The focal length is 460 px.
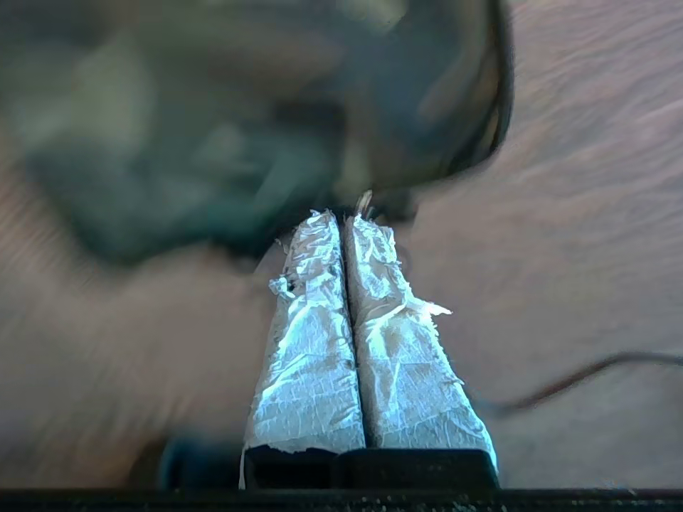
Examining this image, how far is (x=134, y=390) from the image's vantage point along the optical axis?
0.560m

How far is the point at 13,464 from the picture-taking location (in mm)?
596

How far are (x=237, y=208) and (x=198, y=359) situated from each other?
0.309 metres

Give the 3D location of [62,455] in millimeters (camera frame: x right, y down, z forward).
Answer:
(-384, 275, 596)

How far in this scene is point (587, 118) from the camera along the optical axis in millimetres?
471

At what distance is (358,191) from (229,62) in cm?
11.5

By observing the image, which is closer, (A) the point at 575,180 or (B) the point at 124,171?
(B) the point at 124,171

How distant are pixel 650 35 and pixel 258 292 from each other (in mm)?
453

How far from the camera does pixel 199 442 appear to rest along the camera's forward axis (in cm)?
60.9

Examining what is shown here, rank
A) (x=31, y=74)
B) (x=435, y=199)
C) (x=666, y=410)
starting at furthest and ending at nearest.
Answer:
(x=666, y=410)
(x=435, y=199)
(x=31, y=74)

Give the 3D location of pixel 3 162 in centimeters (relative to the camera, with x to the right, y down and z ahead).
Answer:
(-33.6, -9.3, 42.9)

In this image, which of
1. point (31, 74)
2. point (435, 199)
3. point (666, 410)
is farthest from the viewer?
point (666, 410)

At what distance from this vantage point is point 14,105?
251mm

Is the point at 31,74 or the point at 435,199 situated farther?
the point at 435,199

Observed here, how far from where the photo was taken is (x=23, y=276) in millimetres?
482

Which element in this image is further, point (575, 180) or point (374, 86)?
point (575, 180)

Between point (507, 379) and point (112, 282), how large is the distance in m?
0.503

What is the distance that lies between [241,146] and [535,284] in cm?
40.5

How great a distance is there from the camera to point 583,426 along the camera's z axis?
660mm

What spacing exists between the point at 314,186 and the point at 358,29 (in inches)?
3.85

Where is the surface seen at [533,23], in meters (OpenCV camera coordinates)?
(0.171, -0.208, 0.427)

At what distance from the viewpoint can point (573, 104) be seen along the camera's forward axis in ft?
1.518

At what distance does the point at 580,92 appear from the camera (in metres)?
0.459
